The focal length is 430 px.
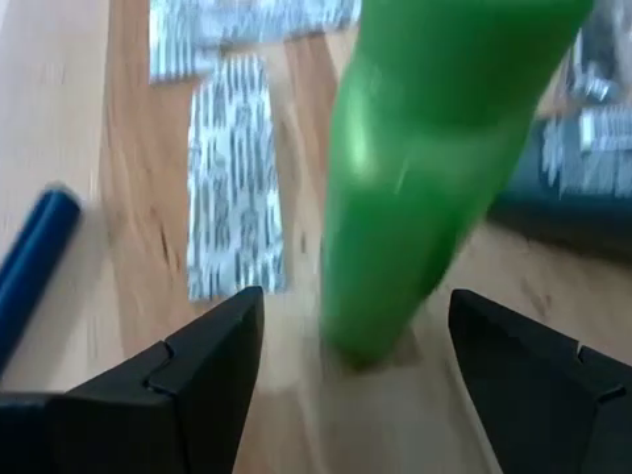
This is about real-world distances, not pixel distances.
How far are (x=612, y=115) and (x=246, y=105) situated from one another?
11.5 cm

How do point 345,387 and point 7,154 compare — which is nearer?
point 345,387

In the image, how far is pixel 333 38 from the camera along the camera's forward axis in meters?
0.179

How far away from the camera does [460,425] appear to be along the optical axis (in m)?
0.109

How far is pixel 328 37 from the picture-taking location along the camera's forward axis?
179 mm

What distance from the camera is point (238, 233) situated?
5.16 inches

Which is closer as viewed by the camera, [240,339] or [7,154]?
[240,339]

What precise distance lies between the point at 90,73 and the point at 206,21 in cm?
5.1

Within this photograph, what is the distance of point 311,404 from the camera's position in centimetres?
11.1

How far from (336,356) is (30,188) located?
11.5 centimetres

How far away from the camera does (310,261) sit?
13.0cm

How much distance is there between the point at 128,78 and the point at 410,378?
150 mm

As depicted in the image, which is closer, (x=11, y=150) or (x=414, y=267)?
(x=414, y=267)

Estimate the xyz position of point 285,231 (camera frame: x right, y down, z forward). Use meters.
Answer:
(-0.010, -0.002, 0.135)

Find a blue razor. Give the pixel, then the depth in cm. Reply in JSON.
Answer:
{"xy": [11, 292], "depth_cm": 11.6}

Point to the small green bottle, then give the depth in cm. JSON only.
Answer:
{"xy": [431, 171], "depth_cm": 5.9}

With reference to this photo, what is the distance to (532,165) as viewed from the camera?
0.395 feet

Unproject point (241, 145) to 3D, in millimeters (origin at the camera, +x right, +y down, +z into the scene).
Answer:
(-25, -31, 145)

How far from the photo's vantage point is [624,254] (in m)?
0.132
